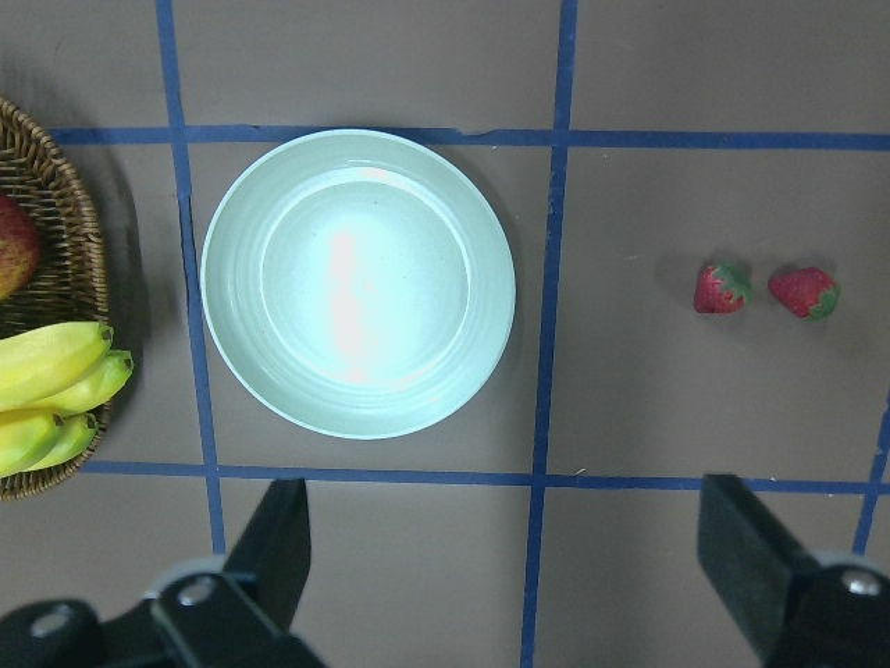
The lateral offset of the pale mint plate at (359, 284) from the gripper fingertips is 8 cm to the left.
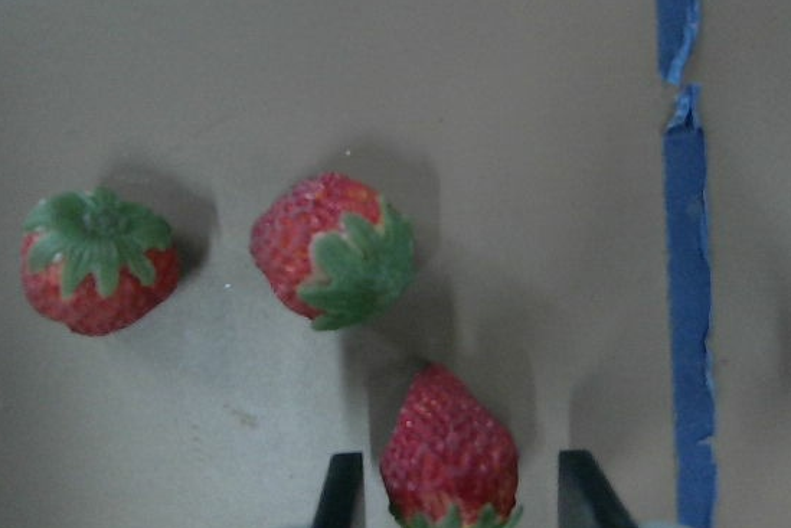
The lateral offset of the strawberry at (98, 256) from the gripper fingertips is 8 cm to the left.
